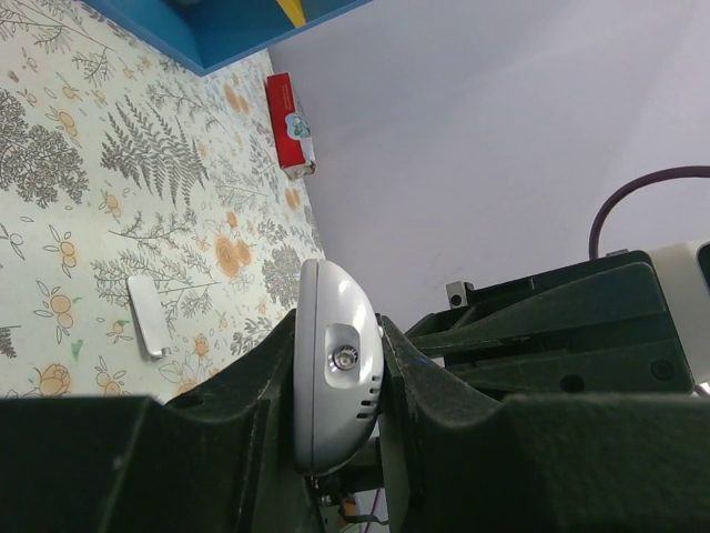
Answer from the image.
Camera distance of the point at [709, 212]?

0.703 m

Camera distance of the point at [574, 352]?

0.177 m

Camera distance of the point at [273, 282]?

0.548 m

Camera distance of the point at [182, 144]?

0.431 m

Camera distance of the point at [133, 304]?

0.300 m

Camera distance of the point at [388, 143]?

0.840 m

